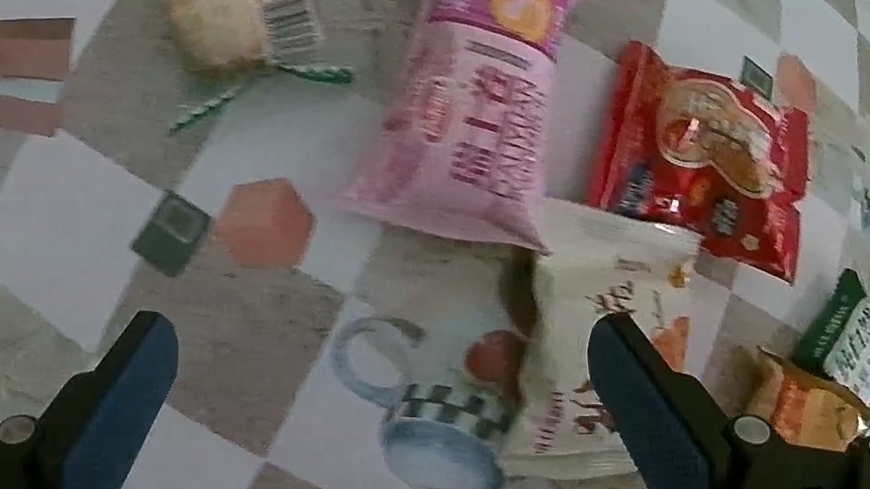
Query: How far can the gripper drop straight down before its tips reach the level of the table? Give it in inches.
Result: 1.4 inches.
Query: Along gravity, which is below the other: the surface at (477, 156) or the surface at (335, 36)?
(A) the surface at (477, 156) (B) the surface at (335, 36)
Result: B
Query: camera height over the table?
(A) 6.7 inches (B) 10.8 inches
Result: A
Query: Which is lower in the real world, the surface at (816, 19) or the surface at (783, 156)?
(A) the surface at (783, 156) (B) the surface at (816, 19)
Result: B
